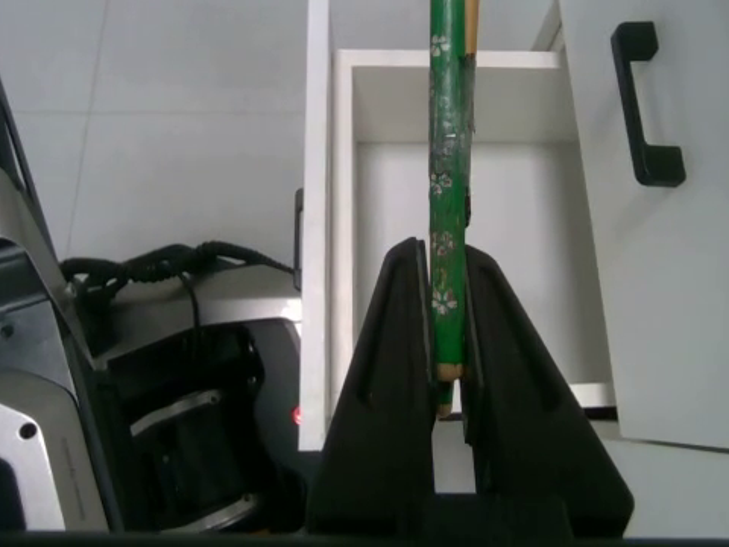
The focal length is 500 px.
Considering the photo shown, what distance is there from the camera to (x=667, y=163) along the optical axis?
0.808 feet

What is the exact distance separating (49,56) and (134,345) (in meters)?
0.796

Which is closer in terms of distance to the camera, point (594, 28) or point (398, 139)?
point (594, 28)

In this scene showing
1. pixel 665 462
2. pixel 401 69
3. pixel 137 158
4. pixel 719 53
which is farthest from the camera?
pixel 137 158

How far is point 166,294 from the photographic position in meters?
0.721

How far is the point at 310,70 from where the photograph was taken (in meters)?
0.411

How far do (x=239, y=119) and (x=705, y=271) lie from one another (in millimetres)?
962

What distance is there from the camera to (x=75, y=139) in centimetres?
106.5

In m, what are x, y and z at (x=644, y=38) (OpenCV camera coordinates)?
(0.158, -0.133, 0.266)

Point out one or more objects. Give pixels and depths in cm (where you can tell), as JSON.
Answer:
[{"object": "chopsticks", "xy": [444, 154]}, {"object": "drawer", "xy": [526, 227], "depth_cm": 53.2}]

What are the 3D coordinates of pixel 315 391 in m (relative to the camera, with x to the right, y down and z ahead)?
(-0.034, 0.083, 0.355)

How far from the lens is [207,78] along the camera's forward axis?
1068 mm

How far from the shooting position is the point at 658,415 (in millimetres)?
274

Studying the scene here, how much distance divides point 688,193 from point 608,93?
0.367ft

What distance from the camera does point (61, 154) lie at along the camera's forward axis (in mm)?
1060

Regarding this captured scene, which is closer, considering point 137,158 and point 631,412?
point 631,412

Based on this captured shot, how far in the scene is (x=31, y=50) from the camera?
113.1 cm

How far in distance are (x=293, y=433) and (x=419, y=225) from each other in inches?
13.22
